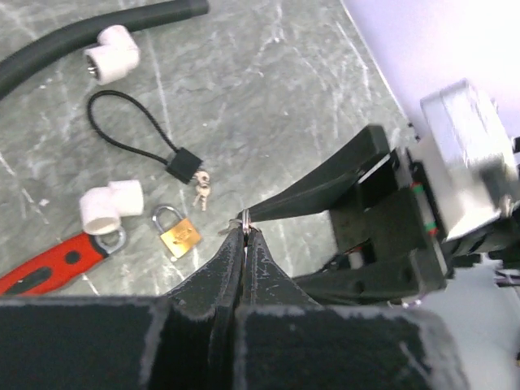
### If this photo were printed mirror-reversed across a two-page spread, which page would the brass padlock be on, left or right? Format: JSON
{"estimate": "right"}

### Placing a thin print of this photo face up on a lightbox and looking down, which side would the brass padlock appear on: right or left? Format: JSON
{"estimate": "left"}

